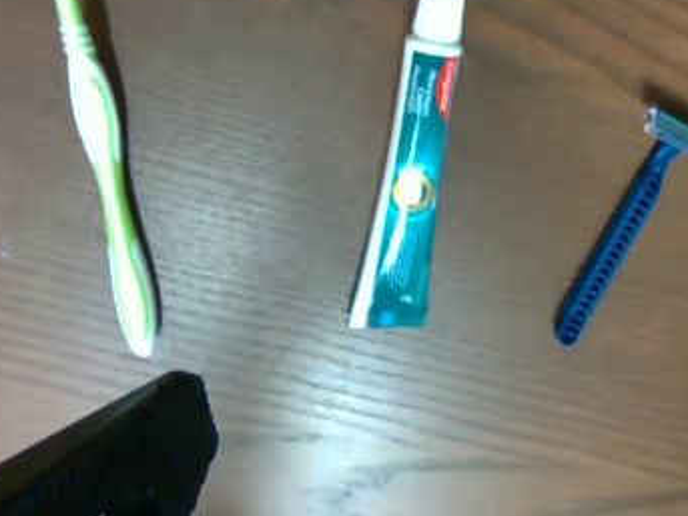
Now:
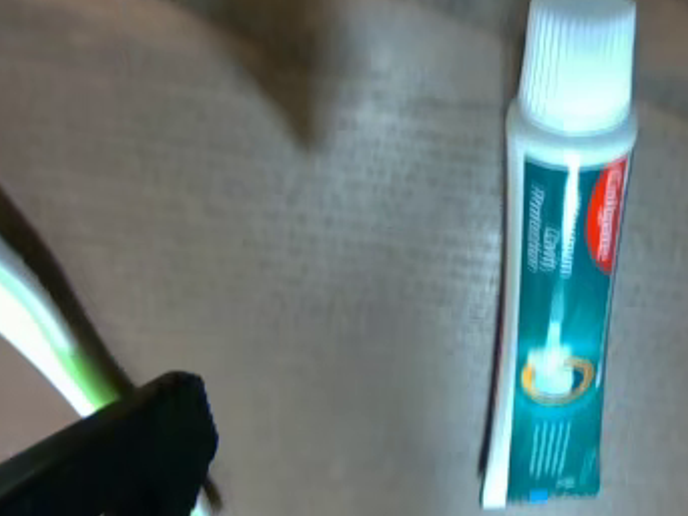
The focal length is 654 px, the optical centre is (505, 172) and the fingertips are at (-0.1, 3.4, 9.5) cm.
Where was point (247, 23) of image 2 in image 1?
out of view
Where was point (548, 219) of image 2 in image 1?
[420, 83]
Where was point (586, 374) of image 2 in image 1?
[428, 192]
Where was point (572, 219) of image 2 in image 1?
[431, 83]
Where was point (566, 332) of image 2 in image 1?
[420, 155]
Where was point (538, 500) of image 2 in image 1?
[385, 324]
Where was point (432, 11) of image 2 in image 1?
out of view
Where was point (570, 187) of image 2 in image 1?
[431, 67]
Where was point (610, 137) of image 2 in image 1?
[451, 45]
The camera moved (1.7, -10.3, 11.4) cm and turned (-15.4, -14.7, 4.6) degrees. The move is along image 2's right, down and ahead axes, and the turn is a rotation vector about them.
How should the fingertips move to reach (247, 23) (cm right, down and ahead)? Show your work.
Same point in image 1: out of view, so can't triangulate
Estimated depth ≈ 11.3 cm
Right of the camera = (x - centre x) × depth / focal length = (247 - 505) × 11.3 / 654 = -4.5 cm
Down from the camera = (y - centre y) × depth / focal length = (23 - 172) × 11.3 / 654 = -2.6 cm
Offset = (right, down, depth) - fingertips = (-4.5, -2.6, 11.3) - (-0.1, 3.4, 9.5) = (-4.4, -6.0, 1.8) cm
Between the fingers? no
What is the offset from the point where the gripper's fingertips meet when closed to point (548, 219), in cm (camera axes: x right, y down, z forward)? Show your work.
Same point in image 1: (420, 83)
Lens distortion: small
Without the rotation = (420, 83) rotated by (15.4, 14.7, -4.6) degrees = (575, -107)
Disparity in y = -107 - 219 = -326 px
Pixels from centre = -107 - 172 = -279 px
Depth = (focal length × move down - pixels from centre × move ahead) / disparity = (654 × (-10.3) - (-279) × 11.4) / (-326) = (-6736.2 - (-3180.6)) / (-326) = -3555.6 / (-326) = 10.9 cm
Right of the camera = (x - centre x) × depth / focal length = (548 - 505) × 10.9 / 654 = 0.7 cm
Down from the camera = (y - centre y) × depth / focal length = (219 - 172) × 10.9 / 654 = 0.8 cm
Offset = (right, down, depth) - fingertips = (0.7, 0.8, 10.9) - (-0.1, 3.4, 9.5) = (0.8, -2.6, 1.4) cm
Between the fingers? no
